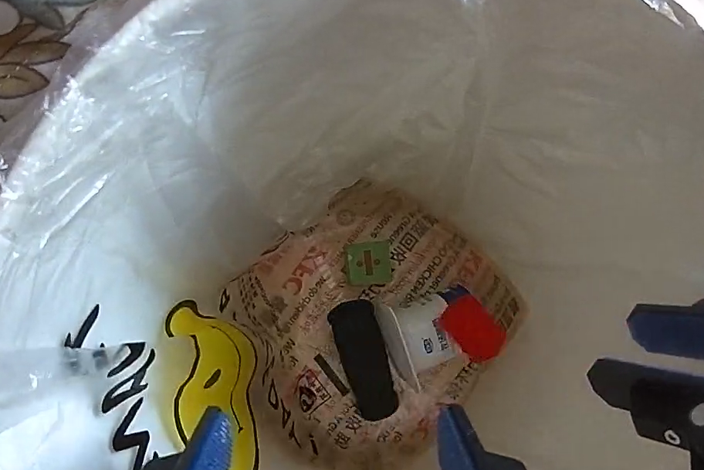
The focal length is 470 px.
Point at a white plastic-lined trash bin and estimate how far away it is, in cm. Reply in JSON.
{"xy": [117, 112], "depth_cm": 8.3}
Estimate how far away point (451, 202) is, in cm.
30.4
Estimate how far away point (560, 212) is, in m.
0.23
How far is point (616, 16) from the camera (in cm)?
9.8
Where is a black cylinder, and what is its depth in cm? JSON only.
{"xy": [363, 359], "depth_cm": 34.8}
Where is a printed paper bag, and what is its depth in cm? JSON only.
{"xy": [411, 252], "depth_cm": 35.5}
